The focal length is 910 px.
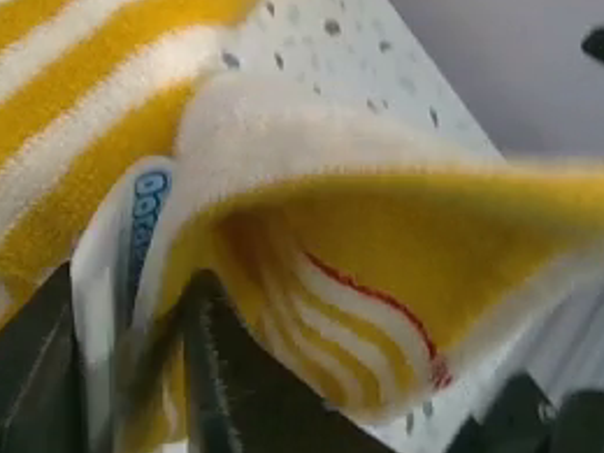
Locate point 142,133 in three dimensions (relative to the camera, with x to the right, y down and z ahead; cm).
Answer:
(-2.7, -1.6, 15.1)

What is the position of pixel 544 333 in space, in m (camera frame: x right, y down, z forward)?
(0.202, 0.087, 0.808)

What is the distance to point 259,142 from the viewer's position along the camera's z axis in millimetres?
136

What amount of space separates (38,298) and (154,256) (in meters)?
0.022

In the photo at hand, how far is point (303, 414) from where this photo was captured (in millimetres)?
87

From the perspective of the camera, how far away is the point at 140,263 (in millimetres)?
141

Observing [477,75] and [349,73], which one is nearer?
[349,73]

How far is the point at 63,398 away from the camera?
112 millimetres

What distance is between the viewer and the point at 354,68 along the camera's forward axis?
2.545ft

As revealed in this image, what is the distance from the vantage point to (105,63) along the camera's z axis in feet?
0.496

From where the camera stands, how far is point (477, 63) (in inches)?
34.16

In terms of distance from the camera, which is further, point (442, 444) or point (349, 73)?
point (349, 73)

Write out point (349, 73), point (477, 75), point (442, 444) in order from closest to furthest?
point (442, 444), point (349, 73), point (477, 75)

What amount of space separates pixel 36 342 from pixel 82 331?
1.7 centimetres

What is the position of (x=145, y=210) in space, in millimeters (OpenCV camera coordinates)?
(-25, -3, 142)

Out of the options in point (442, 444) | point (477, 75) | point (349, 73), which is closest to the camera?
point (442, 444)

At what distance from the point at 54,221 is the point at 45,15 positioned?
3.6 centimetres

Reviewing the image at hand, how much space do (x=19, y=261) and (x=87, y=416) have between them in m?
0.032

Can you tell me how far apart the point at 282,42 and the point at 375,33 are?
112 millimetres

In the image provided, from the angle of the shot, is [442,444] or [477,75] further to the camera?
[477,75]

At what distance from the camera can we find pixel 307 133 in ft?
0.443

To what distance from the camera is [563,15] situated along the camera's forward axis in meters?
0.802

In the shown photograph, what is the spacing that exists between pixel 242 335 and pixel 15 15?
2.95 inches
